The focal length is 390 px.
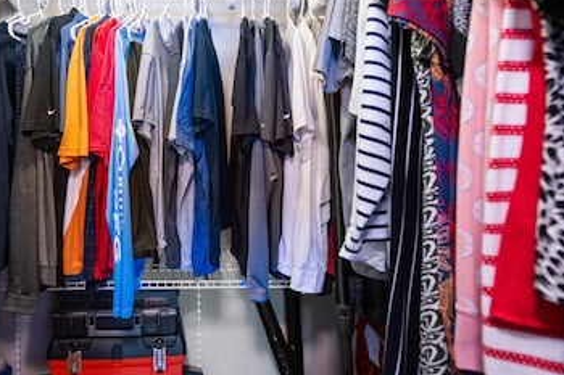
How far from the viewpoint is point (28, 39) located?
3.69 ft

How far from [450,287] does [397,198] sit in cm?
17

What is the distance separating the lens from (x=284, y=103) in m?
1.28

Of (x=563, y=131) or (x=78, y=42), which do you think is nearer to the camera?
(x=563, y=131)

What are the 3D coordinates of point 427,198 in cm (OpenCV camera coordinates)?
(23, 1, 74)

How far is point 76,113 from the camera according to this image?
1.09 m

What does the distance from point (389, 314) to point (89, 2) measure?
1591 millimetres

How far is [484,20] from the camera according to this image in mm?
628

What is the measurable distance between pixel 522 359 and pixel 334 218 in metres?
0.70

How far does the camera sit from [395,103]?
82 cm

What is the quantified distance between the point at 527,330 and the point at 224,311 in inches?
55.7

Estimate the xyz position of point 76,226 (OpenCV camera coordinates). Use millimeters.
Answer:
(-664, 127, 1156)

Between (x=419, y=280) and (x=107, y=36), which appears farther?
(x=107, y=36)

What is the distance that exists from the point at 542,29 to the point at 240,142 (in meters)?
0.88

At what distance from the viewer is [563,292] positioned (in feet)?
1.71

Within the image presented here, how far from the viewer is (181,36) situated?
1283mm

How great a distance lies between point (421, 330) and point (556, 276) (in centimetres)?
28

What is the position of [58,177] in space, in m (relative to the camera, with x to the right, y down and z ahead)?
(-0.75, -0.03, 1.17)

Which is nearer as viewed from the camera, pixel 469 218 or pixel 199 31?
pixel 469 218

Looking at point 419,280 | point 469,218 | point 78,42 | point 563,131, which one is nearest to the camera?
point 563,131

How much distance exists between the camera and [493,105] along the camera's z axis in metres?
0.59

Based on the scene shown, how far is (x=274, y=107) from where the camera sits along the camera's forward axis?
4.13 ft

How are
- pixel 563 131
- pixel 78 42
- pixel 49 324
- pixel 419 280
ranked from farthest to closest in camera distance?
pixel 49 324
pixel 78 42
pixel 419 280
pixel 563 131
